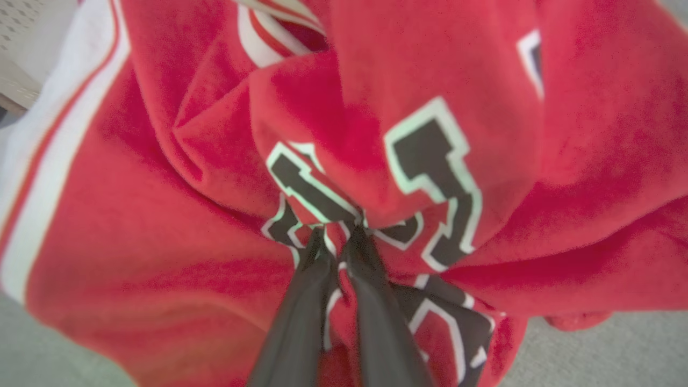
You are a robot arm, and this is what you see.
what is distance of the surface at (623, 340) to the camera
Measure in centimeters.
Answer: 11.7
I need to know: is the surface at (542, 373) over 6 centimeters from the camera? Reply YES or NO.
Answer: YES
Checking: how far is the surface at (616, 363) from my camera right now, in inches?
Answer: 4.5
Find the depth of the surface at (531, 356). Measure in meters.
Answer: 0.113
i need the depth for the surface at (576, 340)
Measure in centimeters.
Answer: 11.6
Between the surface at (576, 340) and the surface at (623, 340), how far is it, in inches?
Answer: 1.1
